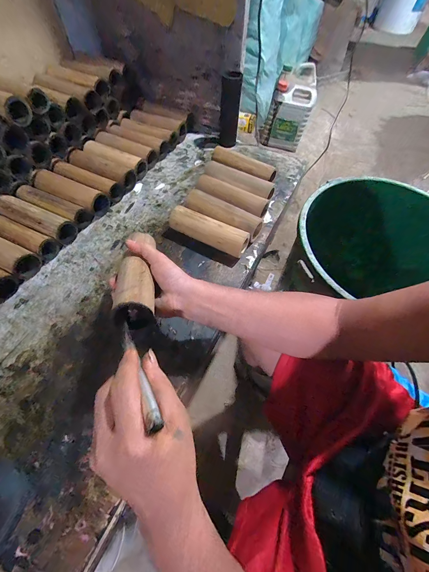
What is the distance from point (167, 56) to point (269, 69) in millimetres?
633

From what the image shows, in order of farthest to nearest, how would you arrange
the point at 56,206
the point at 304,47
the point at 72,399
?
the point at 304,47 > the point at 56,206 > the point at 72,399

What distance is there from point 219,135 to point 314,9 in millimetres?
1012

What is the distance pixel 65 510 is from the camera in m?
0.311

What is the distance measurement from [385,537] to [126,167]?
0.791 meters

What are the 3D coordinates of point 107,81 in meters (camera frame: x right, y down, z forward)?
(-0.287, -0.551, 0.679)

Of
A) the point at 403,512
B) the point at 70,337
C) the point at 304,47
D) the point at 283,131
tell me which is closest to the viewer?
the point at 403,512

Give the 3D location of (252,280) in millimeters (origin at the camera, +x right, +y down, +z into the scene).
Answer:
(176, -24, 1153)

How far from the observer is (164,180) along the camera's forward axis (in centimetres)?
68.5

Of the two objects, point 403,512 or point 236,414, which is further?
point 236,414

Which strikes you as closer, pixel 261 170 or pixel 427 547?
pixel 427 547

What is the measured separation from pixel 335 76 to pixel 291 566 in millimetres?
2063

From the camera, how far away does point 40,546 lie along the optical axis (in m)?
0.294

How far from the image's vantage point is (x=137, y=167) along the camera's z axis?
65.4cm

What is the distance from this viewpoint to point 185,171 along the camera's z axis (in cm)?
70.8

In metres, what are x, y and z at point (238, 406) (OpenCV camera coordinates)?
(0.087, 0.429, 0.896)

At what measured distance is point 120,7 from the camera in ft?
2.218

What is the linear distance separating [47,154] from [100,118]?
204 mm

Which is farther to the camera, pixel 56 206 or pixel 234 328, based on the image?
pixel 56 206

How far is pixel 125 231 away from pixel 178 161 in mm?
291

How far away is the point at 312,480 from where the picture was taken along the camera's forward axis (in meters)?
0.351

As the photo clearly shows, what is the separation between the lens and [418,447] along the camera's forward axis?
0.824 ft

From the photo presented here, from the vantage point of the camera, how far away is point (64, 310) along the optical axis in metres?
0.471
